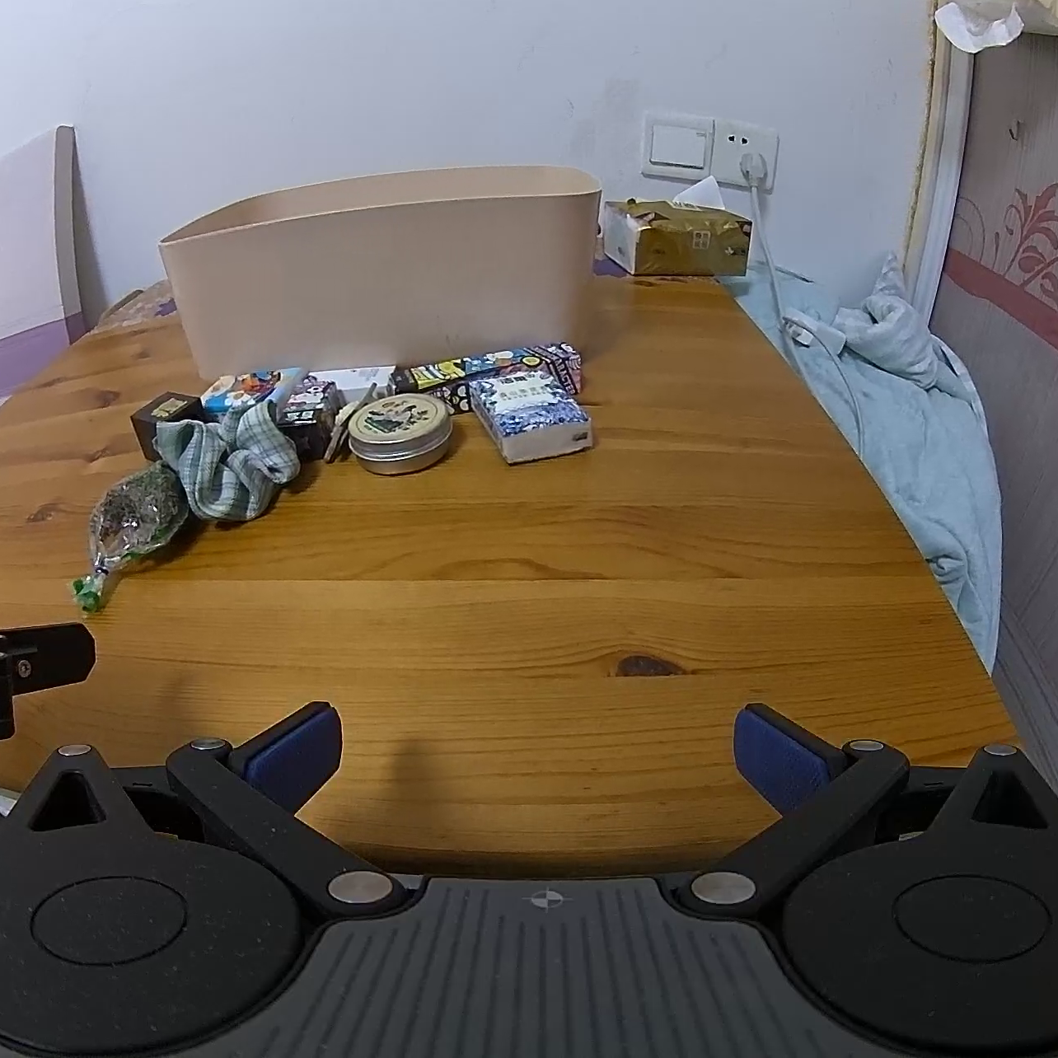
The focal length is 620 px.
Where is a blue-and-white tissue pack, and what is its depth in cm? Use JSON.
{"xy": [531, 416], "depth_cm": 29.5}
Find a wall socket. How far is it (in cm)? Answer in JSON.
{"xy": [732, 141], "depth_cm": 60.1}
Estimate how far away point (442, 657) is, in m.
0.21
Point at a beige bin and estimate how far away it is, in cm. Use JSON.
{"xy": [429, 264], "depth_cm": 31.4}
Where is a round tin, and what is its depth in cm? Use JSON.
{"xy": [397, 434], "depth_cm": 28.7}
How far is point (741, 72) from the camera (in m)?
0.54
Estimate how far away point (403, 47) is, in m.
0.52
